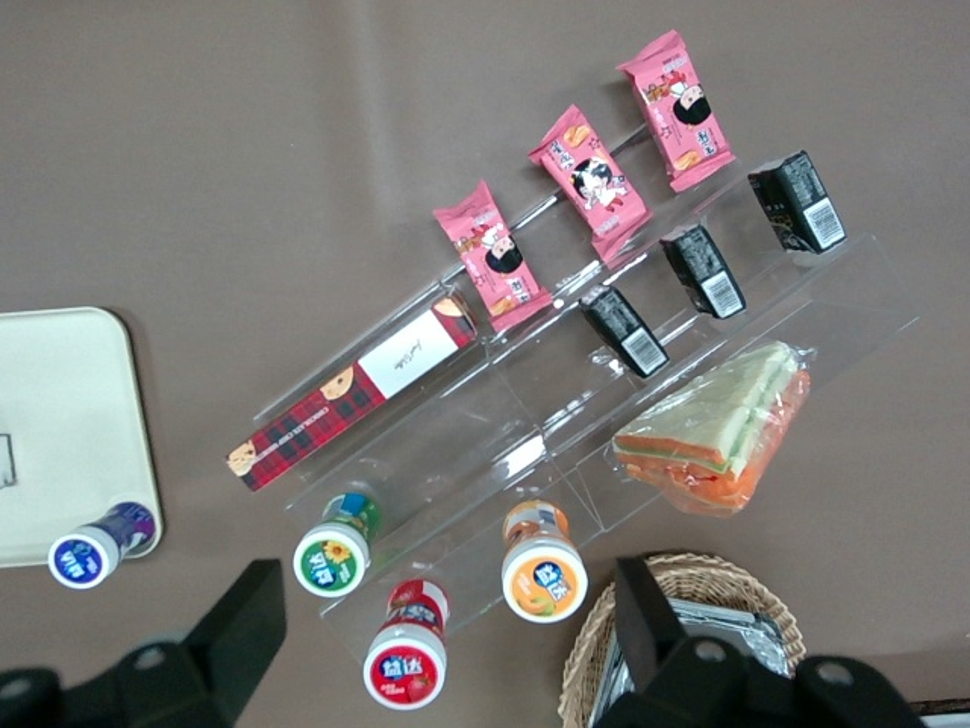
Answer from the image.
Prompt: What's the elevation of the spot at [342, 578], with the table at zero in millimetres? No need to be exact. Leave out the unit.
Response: 168

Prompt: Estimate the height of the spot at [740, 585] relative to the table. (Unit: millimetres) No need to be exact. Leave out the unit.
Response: 48

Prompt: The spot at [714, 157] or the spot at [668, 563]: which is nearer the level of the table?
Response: spot at [668, 563]

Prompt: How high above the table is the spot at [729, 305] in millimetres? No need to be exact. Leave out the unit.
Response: 141

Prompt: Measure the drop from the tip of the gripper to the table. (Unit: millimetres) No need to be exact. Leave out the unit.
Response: 439

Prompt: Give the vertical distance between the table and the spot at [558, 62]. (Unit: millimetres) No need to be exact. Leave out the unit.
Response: 0

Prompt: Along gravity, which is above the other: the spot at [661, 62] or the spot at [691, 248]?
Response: spot at [691, 248]

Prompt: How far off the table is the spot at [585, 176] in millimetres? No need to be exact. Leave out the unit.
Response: 67

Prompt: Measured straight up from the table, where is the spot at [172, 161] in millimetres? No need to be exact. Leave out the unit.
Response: 0

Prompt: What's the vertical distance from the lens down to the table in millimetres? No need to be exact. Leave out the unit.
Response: 583

